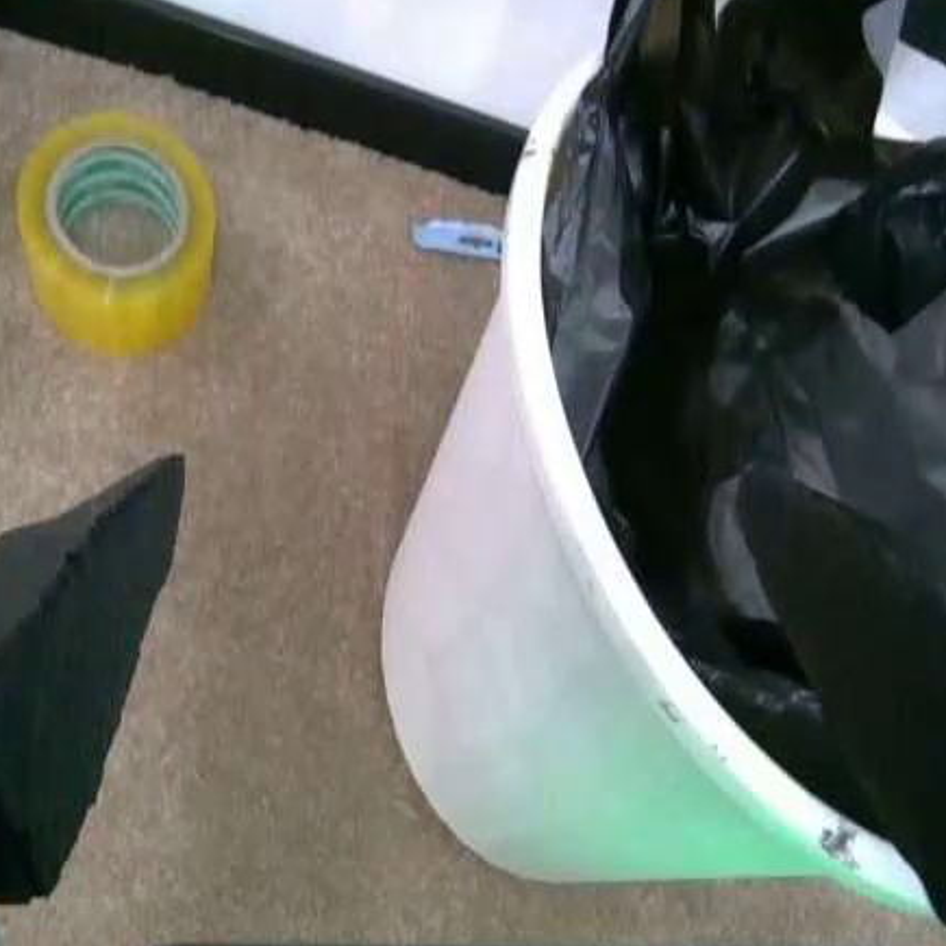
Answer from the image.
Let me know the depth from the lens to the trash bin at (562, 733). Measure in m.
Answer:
0.26 m
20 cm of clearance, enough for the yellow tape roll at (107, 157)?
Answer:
Yes
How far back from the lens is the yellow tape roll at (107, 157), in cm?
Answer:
47 cm
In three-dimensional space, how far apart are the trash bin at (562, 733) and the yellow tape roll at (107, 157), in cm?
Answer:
41 cm
